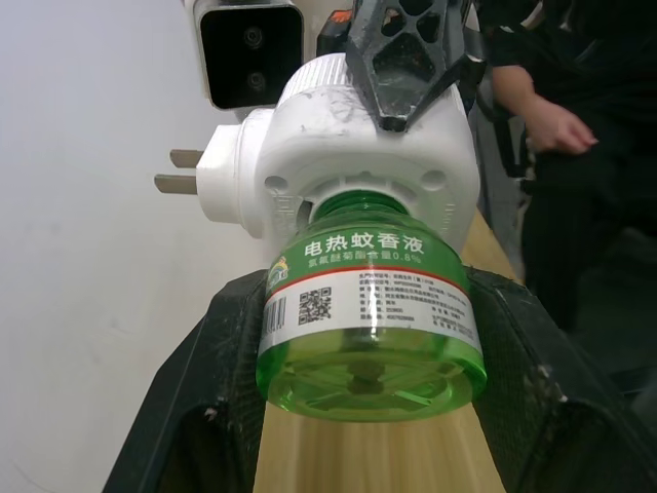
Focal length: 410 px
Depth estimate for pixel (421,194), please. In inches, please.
3.6 inches or so.
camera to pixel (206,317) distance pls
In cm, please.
Around 7.2 centimeters.
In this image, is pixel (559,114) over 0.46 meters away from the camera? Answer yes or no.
yes
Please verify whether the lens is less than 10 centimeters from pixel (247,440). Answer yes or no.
yes
